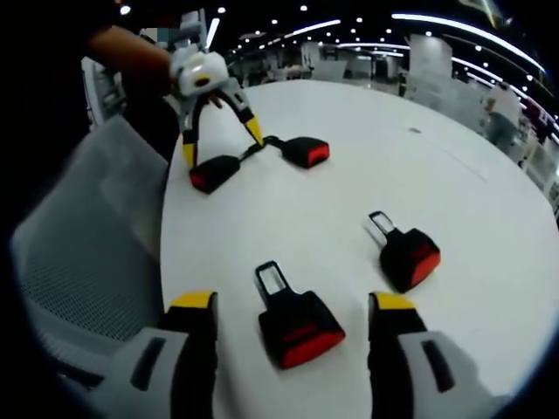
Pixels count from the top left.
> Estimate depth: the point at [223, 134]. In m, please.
0.435 meters.
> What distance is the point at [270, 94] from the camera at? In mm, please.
845 millimeters.
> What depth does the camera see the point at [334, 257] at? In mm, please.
162 millimeters.
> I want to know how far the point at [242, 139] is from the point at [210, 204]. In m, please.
0.223 meters.
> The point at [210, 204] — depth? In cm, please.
23.5 centimeters.
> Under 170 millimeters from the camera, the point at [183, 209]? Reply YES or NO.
NO.
